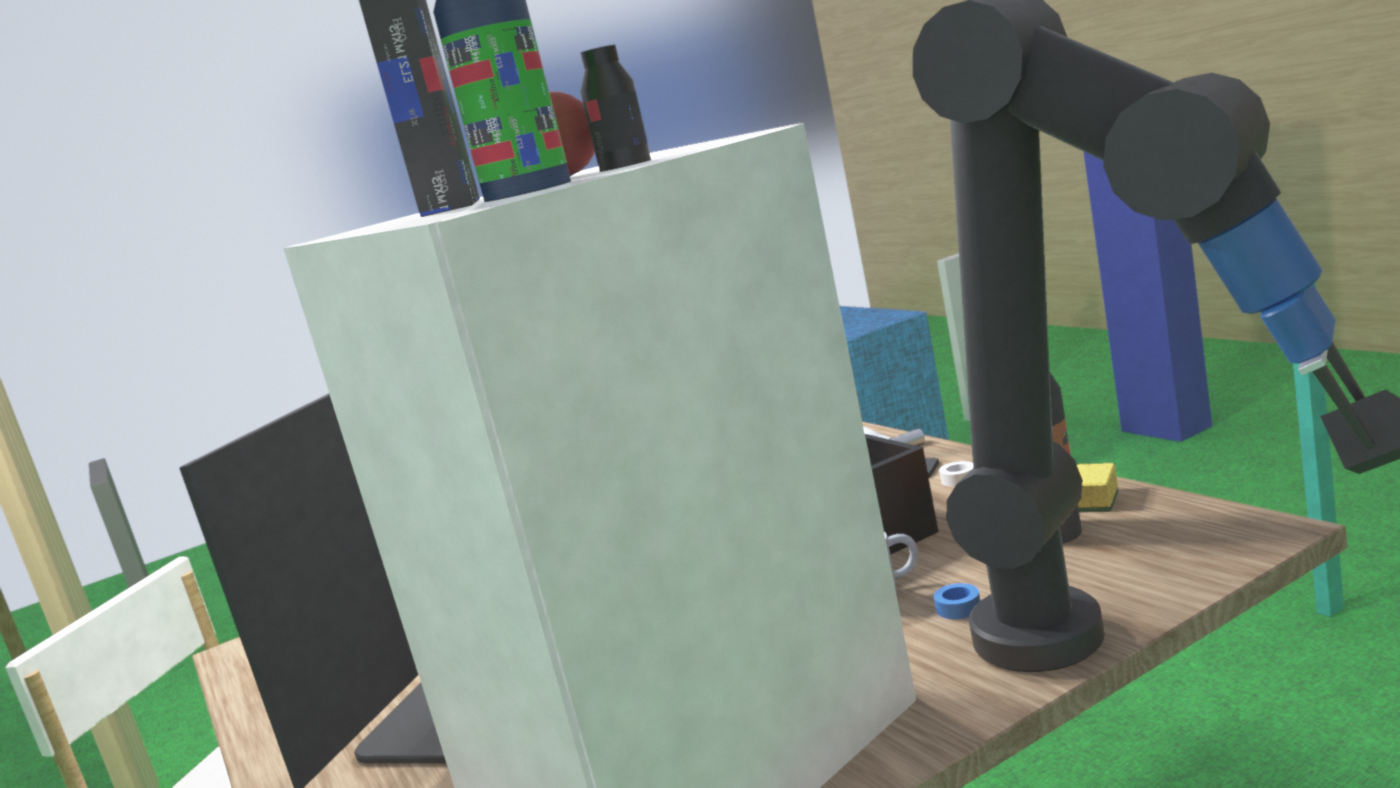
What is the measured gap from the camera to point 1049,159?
5487 mm

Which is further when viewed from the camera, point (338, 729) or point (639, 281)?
point (338, 729)

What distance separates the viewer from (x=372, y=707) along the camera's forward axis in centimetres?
114.8

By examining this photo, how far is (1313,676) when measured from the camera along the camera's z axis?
2454 mm

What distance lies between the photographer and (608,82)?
90.5cm

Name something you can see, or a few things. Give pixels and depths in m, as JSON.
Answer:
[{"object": "bottle", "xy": [612, 110], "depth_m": 0.909}]

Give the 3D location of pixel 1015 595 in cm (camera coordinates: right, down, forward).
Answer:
(31.4, 20.0, 111.2)

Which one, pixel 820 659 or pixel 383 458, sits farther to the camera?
pixel 820 659

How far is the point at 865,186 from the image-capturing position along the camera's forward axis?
268.82 inches

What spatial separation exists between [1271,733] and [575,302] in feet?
6.920

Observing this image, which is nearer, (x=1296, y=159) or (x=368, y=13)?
(x=368, y=13)

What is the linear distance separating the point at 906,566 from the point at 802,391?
1.475 feet

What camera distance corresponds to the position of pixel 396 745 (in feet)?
4.026

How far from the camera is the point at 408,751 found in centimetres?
120.8

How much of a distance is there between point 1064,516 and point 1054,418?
25.2cm

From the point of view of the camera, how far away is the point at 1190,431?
3.921 metres

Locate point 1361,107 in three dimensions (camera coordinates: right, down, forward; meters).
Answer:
(2.433, -1.054, 4.110)

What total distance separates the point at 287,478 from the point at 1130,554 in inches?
36.54
